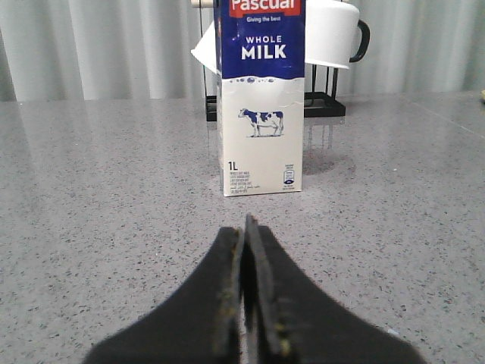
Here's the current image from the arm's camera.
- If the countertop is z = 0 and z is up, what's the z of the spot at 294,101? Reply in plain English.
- It's 3.5 in up.
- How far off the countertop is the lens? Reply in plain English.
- It's 6.3 in up.
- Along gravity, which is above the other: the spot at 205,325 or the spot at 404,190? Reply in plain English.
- The spot at 205,325 is higher.
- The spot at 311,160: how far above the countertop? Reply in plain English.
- Its height is 0.0 in.
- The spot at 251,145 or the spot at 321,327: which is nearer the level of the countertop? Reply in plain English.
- It's the spot at 251,145.
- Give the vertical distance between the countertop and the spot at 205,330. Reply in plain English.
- It's 4.4 in up.
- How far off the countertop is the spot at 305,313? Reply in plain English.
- Its height is 4.3 in.
